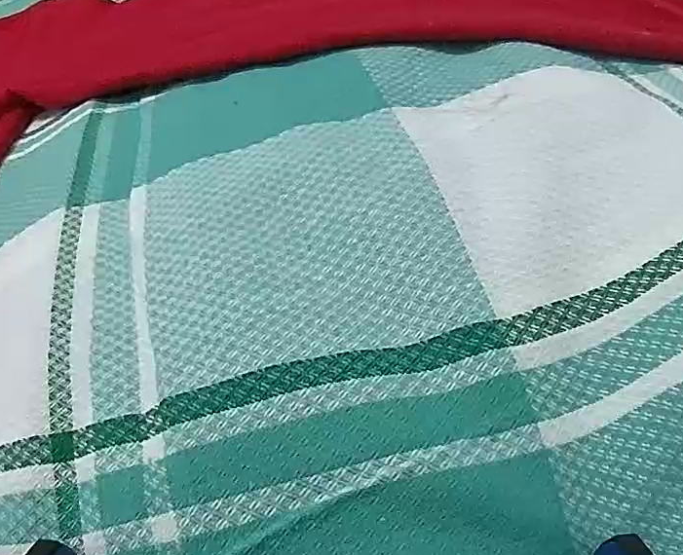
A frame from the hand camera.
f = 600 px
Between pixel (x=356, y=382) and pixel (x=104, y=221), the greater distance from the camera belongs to pixel (x=104, y=221).
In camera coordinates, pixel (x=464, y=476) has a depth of 95 mm.
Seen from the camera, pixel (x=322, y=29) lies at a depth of 215 mm.
